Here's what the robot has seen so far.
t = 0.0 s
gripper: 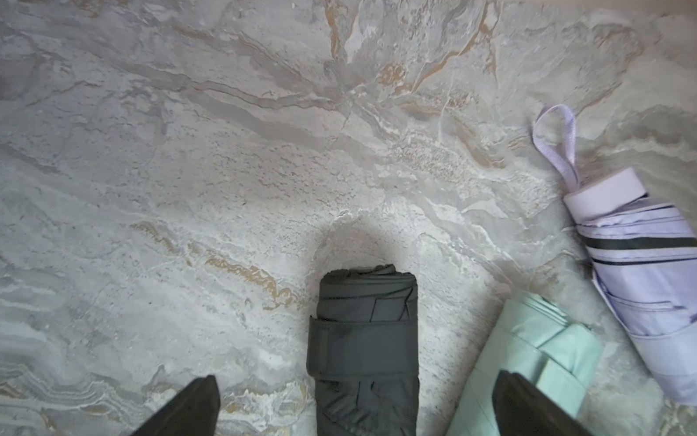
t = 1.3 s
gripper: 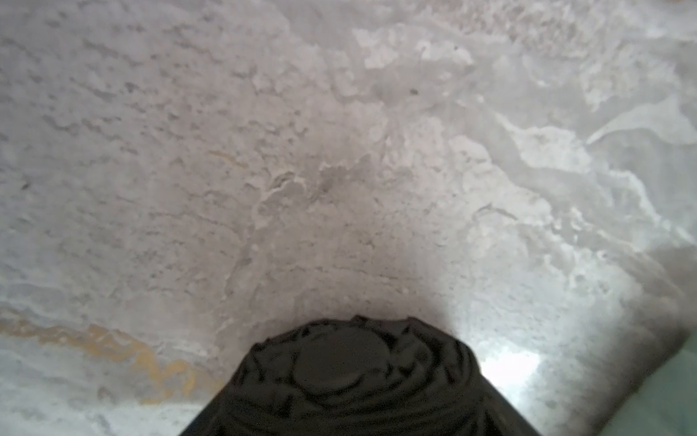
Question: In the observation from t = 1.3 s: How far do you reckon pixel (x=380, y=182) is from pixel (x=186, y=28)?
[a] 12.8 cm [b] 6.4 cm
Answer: [b] 6.4 cm

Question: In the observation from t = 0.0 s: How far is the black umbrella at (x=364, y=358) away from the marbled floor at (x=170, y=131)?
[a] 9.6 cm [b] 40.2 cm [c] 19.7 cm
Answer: [c] 19.7 cm

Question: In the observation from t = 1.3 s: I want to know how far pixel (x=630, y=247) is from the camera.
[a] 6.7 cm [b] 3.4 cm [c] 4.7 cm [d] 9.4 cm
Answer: [d] 9.4 cm

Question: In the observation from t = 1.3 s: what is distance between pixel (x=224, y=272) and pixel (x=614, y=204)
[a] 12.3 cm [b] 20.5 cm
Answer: [a] 12.3 cm

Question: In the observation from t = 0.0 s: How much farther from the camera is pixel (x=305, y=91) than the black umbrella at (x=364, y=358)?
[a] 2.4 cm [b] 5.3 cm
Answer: [b] 5.3 cm

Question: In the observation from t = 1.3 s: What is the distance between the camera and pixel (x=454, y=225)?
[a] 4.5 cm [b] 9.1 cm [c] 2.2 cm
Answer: [b] 9.1 cm

